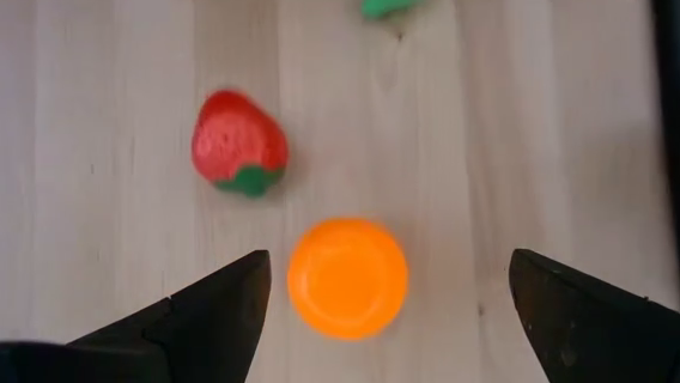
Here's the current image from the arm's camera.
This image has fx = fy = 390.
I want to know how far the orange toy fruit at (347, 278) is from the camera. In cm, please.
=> about 15.2 centimeters
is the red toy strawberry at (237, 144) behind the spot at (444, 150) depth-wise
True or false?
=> false
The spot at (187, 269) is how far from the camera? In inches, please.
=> about 7.9 inches
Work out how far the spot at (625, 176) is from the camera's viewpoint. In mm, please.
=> about 190 millimeters
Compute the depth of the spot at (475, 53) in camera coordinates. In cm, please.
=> about 20.2 centimeters
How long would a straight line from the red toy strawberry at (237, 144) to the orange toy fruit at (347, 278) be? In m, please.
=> about 0.072 meters
